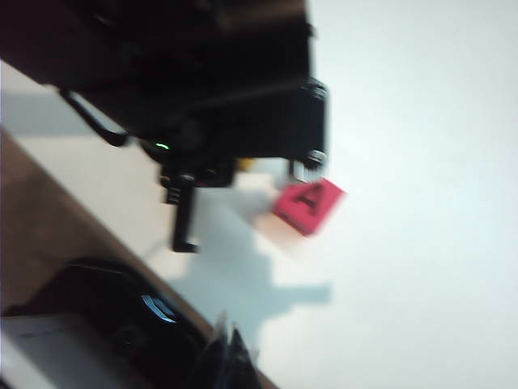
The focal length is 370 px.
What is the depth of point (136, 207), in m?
0.39
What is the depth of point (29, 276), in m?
1.07
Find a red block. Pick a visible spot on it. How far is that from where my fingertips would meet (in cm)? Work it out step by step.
Where the fingertips would meet: at (229, 336), depth ≈ 9.6 cm
Red block: at (304, 204), depth ≈ 35.1 cm
Forward = object depth − fingertip depth = 35.1 − 9.6 = 25.5 cm
Right of the fingertips ≈ 4.8 cm
Down from the fingertips ≈ -2.6 cm
Distance = √(forward² + right² + down²) = √(25.5² + 4.8² + (-2.6)²) = 26.1 cm
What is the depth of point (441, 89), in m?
0.44
